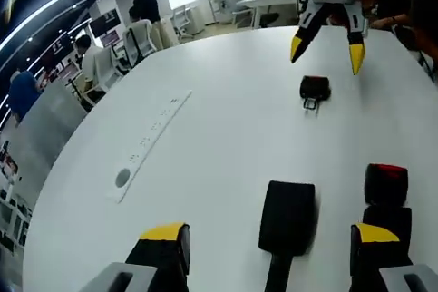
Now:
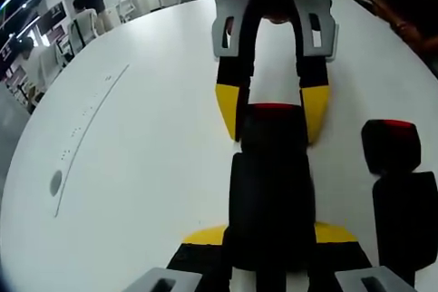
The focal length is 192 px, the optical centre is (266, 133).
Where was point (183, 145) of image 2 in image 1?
[238, 167]
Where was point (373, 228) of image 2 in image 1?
hidden
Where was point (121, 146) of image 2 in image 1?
[188, 160]
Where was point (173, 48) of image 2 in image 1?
[232, 82]
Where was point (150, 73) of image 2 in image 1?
[213, 104]
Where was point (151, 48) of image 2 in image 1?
[212, 78]
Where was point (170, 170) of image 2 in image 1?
[227, 183]
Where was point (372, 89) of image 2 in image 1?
[387, 134]
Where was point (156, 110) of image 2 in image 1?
[218, 137]
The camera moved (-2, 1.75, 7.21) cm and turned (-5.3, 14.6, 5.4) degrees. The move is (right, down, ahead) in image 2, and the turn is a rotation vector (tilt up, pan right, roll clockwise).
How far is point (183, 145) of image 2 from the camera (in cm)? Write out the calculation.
Match in image 1: (238, 167)
Lens distortion: too large to triangulate
Estimated depth ≈ 16.8 cm
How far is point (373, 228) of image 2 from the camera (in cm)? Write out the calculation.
Match in image 1: hidden, so can't triangulate
Estimated depth ≈ 11.6 cm
